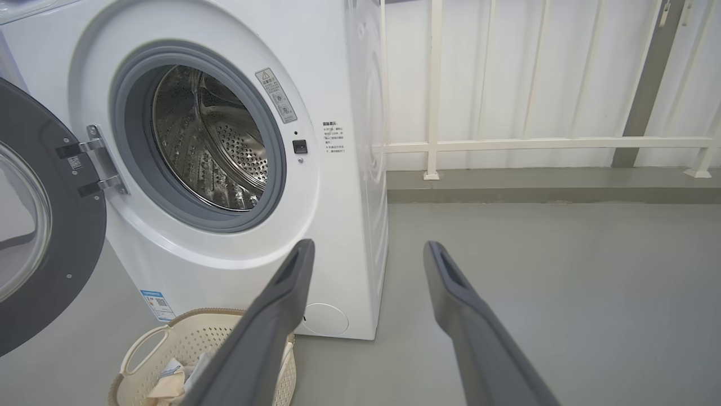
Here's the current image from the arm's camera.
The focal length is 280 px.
(1) If you stretched a string from the white railing at (535, 144) straight to point (587, 141), how long would it be?
Solution: 8.0 in.
(2) What is the distance between point (61, 360) and point (67, 216), measured point to point?
Solution: 18.6 in.
(3) Can you estimate how far point (268, 346) is from point (146, 318)?
Solution: 36.3 in.
